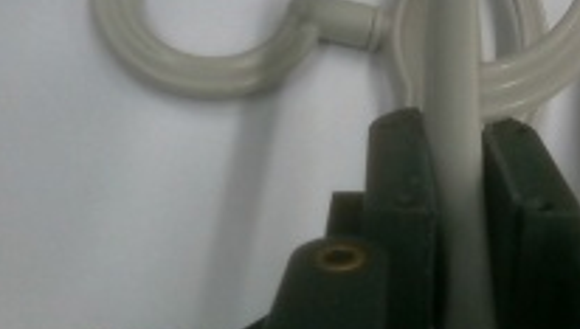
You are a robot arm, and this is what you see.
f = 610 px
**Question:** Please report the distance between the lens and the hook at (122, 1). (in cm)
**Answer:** Around 18.1 cm.

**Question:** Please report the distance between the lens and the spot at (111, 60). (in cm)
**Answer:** Around 17.8 cm.

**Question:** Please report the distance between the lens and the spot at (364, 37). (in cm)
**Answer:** Around 18.4 cm.

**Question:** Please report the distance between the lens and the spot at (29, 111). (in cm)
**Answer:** Around 17.2 cm.

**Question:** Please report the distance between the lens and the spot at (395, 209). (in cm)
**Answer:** Around 7.7 cm.

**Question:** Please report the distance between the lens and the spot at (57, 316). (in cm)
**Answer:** Around 16.0 cm.

